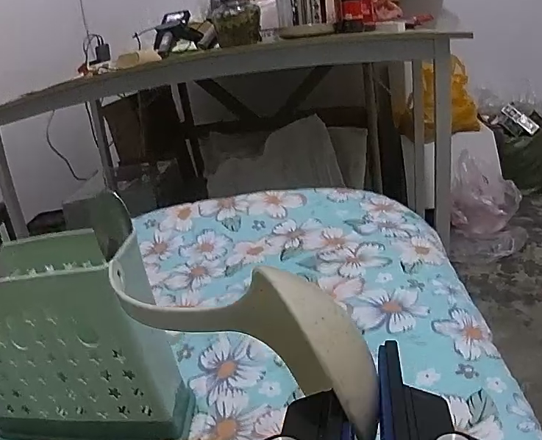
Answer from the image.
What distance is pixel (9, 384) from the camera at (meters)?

around 0.280 meters

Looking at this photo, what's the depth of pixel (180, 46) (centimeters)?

around 132.8 centimeters

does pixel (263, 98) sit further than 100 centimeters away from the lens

yes

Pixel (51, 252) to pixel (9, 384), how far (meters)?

around 0.103 meters

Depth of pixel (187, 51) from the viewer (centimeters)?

around 133.2 centimeters

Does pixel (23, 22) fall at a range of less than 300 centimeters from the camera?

yes

